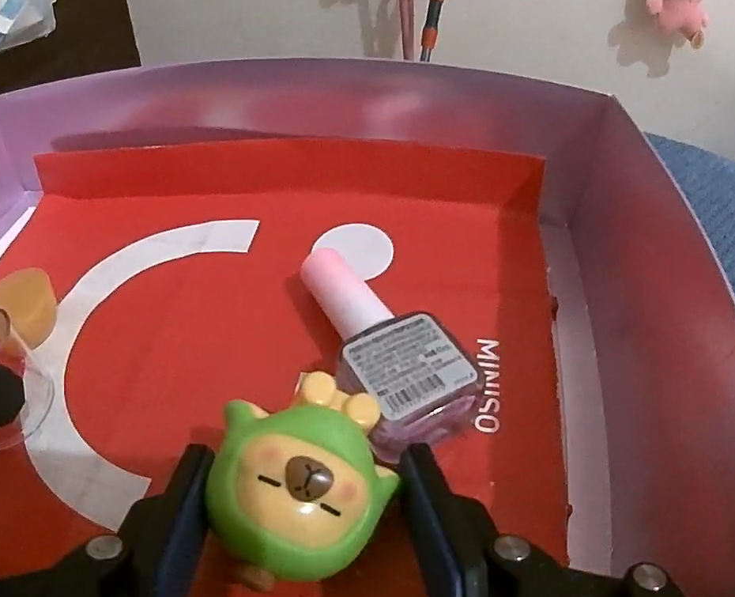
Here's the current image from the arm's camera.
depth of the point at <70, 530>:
0.110 metres.
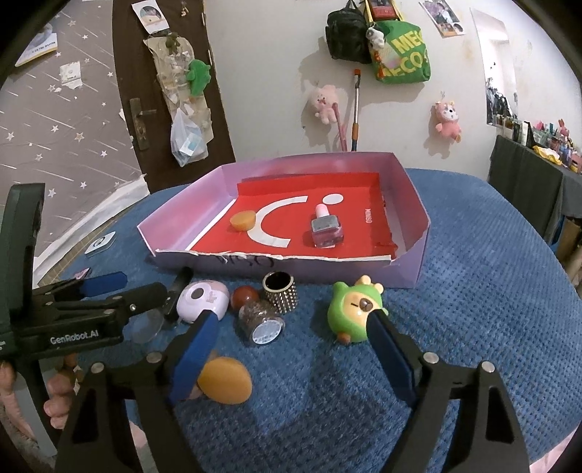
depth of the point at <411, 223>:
0.198 metres.
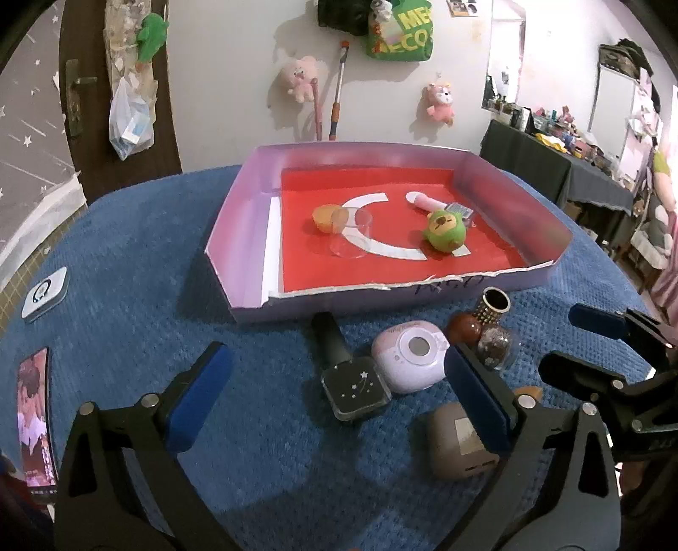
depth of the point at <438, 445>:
0.109 metres.
